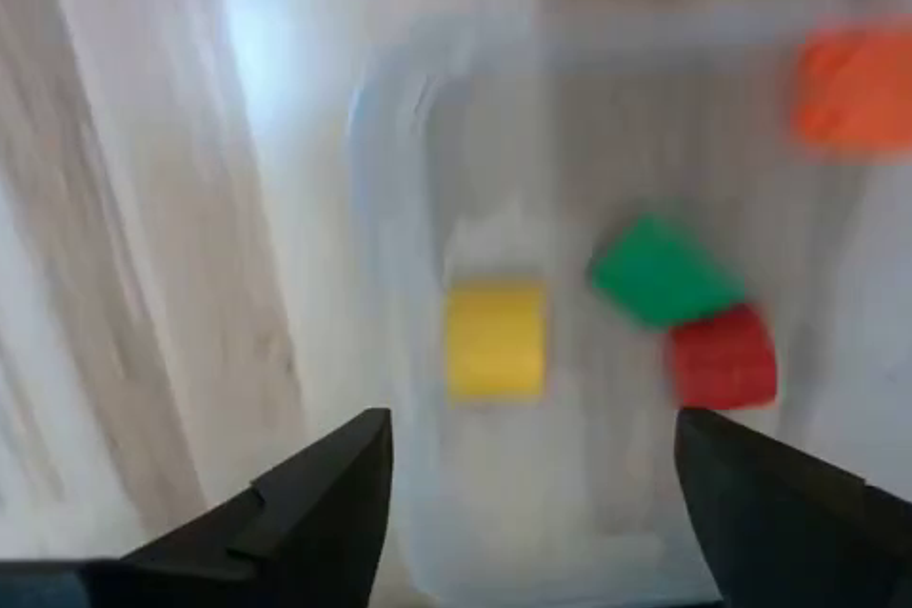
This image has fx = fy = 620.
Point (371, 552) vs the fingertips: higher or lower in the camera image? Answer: lower
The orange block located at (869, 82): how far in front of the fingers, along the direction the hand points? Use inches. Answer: 2.9 in
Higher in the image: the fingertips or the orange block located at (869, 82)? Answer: the orange block located at (869, 82)
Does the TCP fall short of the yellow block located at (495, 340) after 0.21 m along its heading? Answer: no
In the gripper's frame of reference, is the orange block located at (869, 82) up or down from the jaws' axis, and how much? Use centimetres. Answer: 6.2 cm up
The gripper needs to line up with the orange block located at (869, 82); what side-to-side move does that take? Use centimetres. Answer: 9.1 cm right
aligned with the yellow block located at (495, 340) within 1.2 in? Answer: yes
